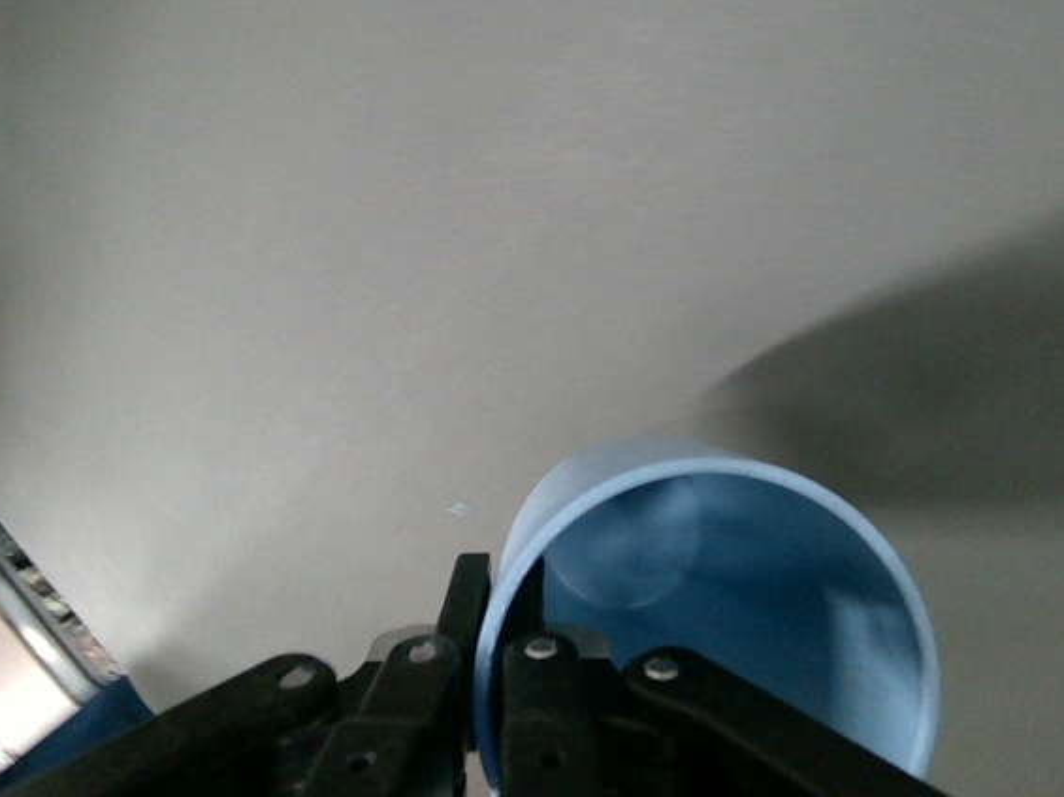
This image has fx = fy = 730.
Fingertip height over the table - 4.5 in.
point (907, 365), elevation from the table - 0.0 in.
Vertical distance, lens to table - 7.8 in.
